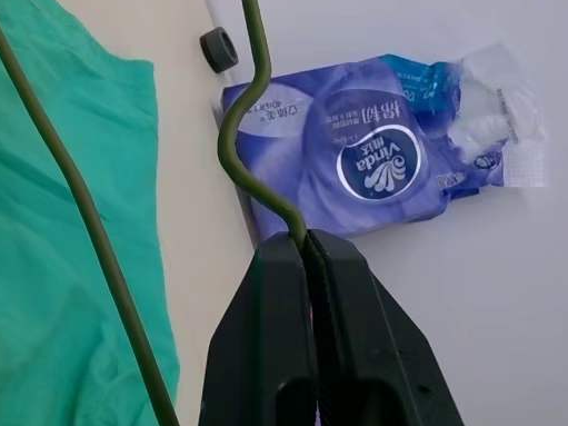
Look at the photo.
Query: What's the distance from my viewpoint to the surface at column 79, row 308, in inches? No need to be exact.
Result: Around 9 inches
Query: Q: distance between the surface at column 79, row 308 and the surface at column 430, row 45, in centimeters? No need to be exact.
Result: Around 69 centimeters
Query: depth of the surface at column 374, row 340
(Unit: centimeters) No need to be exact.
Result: Around 7 centimeters
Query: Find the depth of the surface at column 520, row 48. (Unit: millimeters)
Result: Around 690 millimeters
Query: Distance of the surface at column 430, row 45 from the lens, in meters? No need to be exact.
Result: Around 0.73 meters
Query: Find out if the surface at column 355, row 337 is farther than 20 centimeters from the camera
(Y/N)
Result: N
